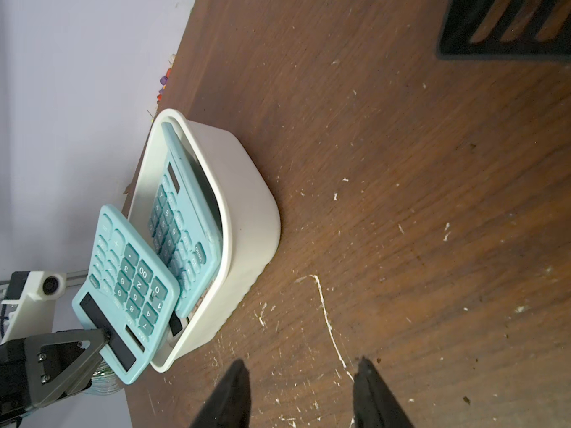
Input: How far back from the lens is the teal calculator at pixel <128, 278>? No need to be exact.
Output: roughly 269 mm
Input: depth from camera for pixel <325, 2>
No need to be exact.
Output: roughly 205 mm
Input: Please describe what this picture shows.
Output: The picture shows a robotic gripper at the left holding a light blue calculator beside a white container with another light blue calculator inside, on a scratched brown wooden surface, with dark gripper fingers at the bottom edge.
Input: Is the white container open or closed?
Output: The white container is open at the top.
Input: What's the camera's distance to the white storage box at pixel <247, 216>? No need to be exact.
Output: roughly 213 mm
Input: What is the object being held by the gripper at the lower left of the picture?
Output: It is a light blue calculator.
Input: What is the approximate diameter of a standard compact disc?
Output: A standard compact disc is approximately 12 centimetres in diameter.
